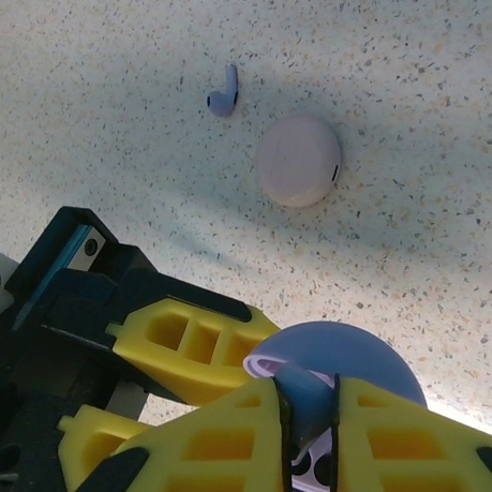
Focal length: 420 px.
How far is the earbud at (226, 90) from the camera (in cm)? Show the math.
Real size ~ 3.0 cm
Edges: (215, 113), (236, 71)
Size in the image = sqrt((236 - 215)**2 + (113 - 71)**2) = 47 px
Distance from the camera = focal length * real size / size in the image = 420 * 3.0 / 47 = 26.8 cm
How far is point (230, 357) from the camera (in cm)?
11.9
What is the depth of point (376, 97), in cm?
21.3
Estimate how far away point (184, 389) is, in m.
0.124
